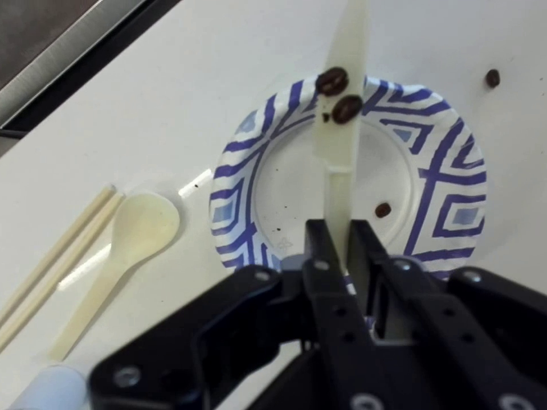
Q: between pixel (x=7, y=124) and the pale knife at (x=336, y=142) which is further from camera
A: pixel (x=7, y=124)
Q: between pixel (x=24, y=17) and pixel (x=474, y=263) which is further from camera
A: pixel (x=24, y=17)
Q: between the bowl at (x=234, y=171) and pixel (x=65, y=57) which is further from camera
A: pixel (x=65, y=57)
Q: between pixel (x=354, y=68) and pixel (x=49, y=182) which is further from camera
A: pixel (x=49, y=182)
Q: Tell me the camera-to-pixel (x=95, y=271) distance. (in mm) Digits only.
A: 267
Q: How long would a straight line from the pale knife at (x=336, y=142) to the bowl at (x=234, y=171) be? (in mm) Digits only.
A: 72
